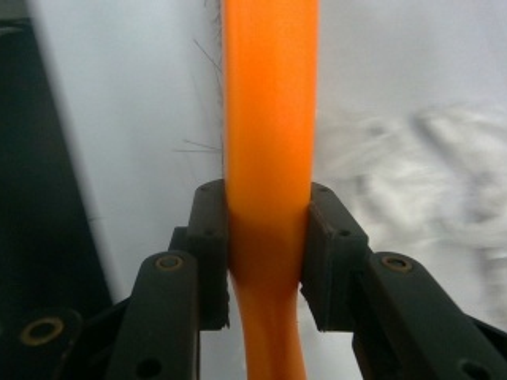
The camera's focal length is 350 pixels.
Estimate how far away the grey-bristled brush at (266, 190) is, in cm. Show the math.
Actual size ≈ 2.2 cm
Opposite edges: (225, 190), (309, 190)
Apparent size = 309 - 225 = 84 px
Depth = focal length · actual size / apparent size = 350 · 2.2 / 84 = 9.2 cm
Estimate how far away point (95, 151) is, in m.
0.173
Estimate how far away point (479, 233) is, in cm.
14.6
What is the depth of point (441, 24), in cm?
15.1
